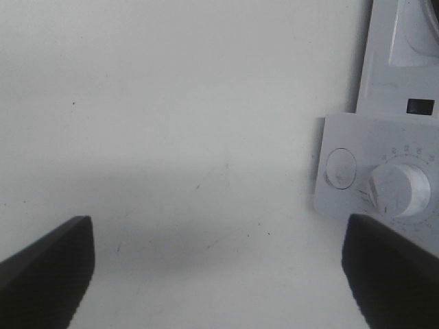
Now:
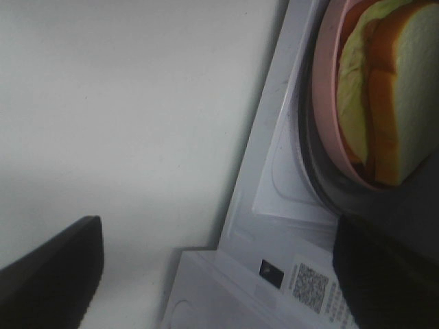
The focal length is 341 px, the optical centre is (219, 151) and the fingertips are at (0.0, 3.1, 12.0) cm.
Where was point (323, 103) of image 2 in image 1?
out of view
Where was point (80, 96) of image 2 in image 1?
out of view
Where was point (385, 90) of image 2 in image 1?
out of view
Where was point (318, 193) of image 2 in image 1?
out of view
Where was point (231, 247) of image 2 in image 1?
[371, 103]
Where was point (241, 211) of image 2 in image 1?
[376, 70]
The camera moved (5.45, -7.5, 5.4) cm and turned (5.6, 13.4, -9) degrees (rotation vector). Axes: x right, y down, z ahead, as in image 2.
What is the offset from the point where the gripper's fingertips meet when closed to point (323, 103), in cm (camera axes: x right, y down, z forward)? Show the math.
Same point in image 1: out of view, so can't triangulate
Estimated depth: about 25.2 cm
Right of the camera = (x - centre x) * depth / focal length = (323 - 219) * 25.2 / 341 = 7.7 cm
Down from the camera = (y - centre y) * depth / focal length = (103 - 151) * 25.2 / 341 = -3.5 cm
Offset = (right, down, depth) - fingertips = (7.7, -3.5, 25.2) - (0.0, 3.1, 12.0) = (7.7, -6.6, 13.2) cm
Between the fingers? no
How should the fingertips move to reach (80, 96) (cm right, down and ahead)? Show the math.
Same point in image 1: out of view, so can't triangulate
Estimated depth: about 23.5 cm
Right of the camera = (x - centre x) * depth / focal length = (80 - 219) * 23.5 / 341 = -9.6 cm
Down from the camera = (y - centre y) * depth / focal length = (96 - 151) * 23.5 / 341 = -3.8 cm
Offset = (right, down, depth) - fingertips = (-9.6, -3.8, 23.5) - (0.0, 3.1, 12.0) = (-9.6, -6.9, 11.5) cm
Between the fingers? no
